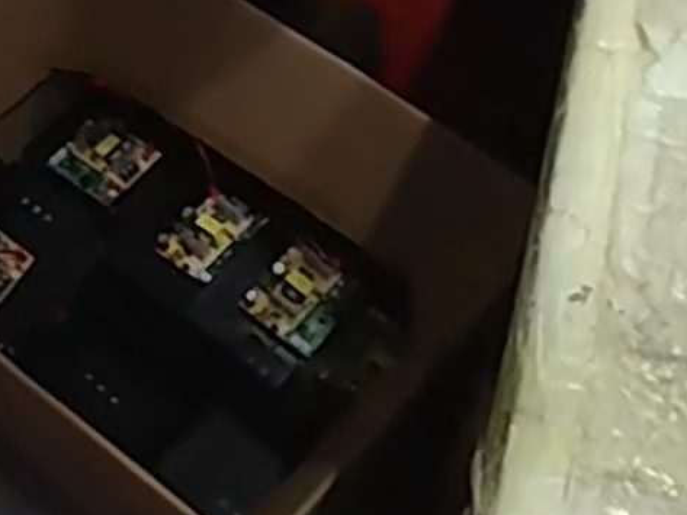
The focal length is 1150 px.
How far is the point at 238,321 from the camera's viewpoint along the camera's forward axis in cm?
117.4

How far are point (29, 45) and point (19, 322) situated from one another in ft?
0.980

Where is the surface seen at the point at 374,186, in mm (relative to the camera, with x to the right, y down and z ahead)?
(28, -69, 1116)

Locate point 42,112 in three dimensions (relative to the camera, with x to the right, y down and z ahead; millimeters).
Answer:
(-343, -166, 1275)

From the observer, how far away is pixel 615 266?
526 mm

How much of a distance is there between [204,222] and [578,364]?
2.615 ft

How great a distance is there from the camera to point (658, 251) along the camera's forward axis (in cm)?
53.2

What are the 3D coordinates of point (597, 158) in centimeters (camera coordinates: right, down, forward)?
(11.8, -4.7, 55.4)

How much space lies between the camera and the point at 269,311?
3.864 ft

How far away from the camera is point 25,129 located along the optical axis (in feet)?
4.209

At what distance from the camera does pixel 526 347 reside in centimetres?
50.5

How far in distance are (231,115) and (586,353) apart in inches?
27.48

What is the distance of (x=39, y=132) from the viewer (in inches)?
51.16

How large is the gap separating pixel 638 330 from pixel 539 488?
8.6 cm

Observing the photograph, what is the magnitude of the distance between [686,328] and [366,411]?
1.746 feet

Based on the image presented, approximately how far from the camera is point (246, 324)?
1173mm

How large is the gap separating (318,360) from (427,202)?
0.667 ft

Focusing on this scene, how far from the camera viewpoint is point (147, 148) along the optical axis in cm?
128.1
